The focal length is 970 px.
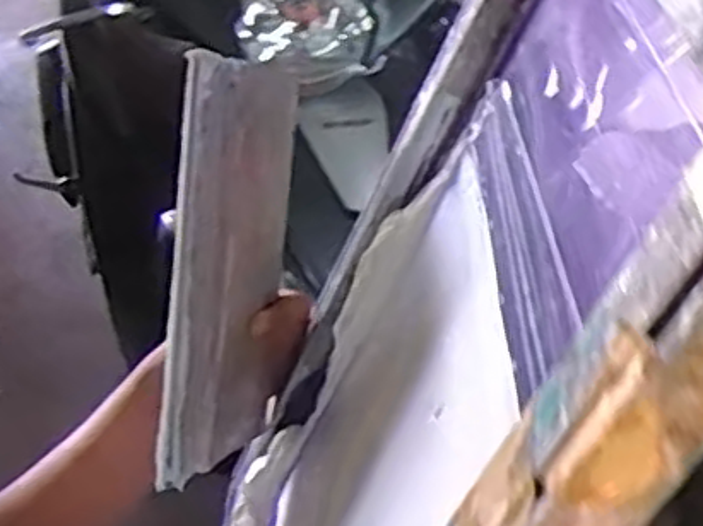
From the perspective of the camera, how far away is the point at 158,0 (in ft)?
3.920

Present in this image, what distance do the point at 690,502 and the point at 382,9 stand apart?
94.0 centimetres

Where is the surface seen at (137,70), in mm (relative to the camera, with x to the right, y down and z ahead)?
(-397, -358, 1818)

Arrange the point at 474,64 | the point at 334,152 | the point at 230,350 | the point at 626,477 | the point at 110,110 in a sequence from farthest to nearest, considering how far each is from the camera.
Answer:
the point at 110,110 → the point at 334,152 → the point at 230,350 → the point at 474,64 → the point at 626,477

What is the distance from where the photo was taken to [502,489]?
0.840 feet

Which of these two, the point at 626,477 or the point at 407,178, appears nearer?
the point at 626,477

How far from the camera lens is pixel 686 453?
0.715 feet

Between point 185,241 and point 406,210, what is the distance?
5.12 inches

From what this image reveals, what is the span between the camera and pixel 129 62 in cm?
180.9

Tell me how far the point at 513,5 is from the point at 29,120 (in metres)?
2.441

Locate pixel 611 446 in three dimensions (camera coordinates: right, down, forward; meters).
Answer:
(0.059, 0.042, 0.217)

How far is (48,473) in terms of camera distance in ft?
2.011

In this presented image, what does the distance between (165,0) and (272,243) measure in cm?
65.9

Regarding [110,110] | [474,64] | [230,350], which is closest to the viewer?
[474,64]

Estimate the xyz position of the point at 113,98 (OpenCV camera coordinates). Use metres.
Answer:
(-0.454, -0.315, 1.869)

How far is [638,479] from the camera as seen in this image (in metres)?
0.222

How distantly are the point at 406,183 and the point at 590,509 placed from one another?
1.210 ft

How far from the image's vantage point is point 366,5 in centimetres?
115.6

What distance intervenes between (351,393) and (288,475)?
0.089m

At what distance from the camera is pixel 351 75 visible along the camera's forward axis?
1.183 meters

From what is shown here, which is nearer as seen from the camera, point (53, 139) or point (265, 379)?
point (265, 379)

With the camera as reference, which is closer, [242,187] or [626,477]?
[626,477]

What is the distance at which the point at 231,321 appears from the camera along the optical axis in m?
0.606
